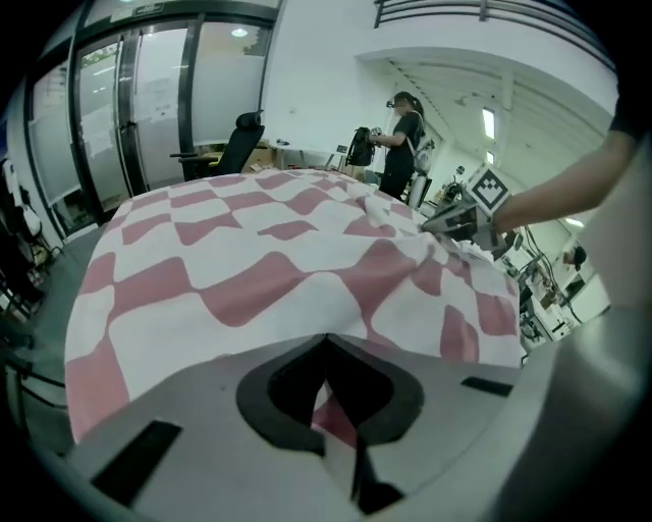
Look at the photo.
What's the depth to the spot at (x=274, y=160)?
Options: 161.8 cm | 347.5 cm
161.8 cm
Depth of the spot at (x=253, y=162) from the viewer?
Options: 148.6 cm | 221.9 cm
148.6 cm
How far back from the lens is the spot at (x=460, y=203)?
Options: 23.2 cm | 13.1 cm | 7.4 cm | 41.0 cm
23.2 cm
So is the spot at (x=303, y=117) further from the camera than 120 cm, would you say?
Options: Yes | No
Yes
